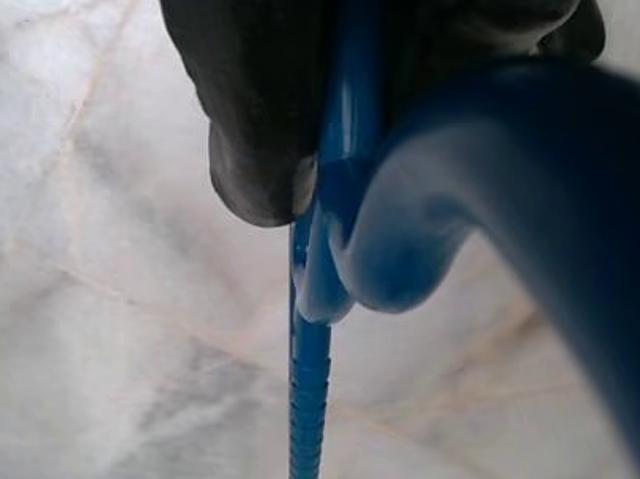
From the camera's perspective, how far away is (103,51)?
0.596m

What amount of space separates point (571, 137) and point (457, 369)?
61.7cm

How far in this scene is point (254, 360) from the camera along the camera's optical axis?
2.062 ft

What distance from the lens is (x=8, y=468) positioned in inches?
24.75

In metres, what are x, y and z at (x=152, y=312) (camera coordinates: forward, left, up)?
(0.620, 0.168, -0.073)

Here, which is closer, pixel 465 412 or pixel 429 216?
pixel 429 216

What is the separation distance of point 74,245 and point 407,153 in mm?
603

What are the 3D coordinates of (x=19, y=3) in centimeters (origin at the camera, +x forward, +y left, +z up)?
(58.9, 28.5, 22.4)

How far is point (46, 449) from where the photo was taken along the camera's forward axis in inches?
24.75

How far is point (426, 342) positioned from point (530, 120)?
1.969 feet

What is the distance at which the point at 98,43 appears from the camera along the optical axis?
23.42 inches

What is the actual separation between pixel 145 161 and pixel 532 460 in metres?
0.503

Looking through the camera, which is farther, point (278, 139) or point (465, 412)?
point (465, 412)

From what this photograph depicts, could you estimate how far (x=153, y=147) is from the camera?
0.605m

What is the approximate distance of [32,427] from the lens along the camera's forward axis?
2.054ft

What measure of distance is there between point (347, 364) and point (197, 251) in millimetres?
190

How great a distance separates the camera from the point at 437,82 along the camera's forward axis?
65 mm

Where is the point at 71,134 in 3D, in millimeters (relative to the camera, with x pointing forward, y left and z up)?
(602, 240, 102)

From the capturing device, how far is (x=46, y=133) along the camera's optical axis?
601 millimetres

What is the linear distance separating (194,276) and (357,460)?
0.255 metres

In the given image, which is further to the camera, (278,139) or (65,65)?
(65,65)
